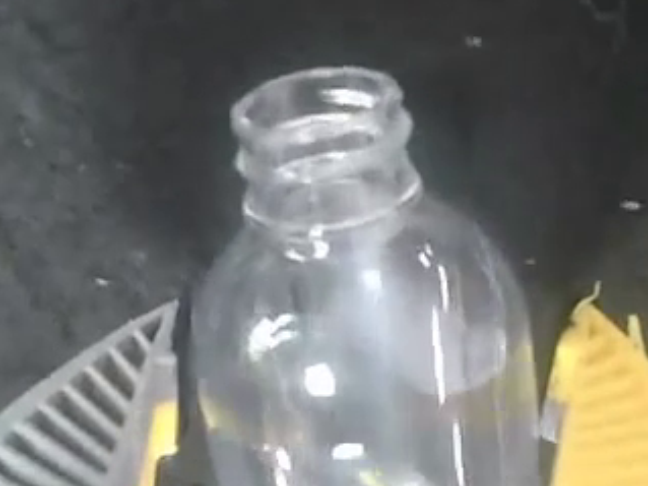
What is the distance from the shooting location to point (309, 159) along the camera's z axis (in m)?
0.111

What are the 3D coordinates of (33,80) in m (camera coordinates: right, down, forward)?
(-0.038, -0.022, 0.120)

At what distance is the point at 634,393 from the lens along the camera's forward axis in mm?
111

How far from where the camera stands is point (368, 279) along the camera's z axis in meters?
0.113

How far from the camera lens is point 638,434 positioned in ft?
0.343

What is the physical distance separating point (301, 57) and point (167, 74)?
18mm

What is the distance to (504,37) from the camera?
12.1 centimetres

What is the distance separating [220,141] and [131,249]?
0.021 meters

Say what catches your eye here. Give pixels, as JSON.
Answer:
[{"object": "clear open-necked bottle", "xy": [362, 399]}]

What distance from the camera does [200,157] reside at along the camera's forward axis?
0.126 m

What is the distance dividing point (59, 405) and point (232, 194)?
0.039m

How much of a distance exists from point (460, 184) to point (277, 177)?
0.031m

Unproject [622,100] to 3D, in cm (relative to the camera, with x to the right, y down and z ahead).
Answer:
(4.0, -1.9, 12.6)

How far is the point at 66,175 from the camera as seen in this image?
0.127 meters

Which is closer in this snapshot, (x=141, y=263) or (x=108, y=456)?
(x=108, y=456)

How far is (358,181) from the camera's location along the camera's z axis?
0.366 ft

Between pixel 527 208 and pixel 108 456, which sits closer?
pixel 108 456
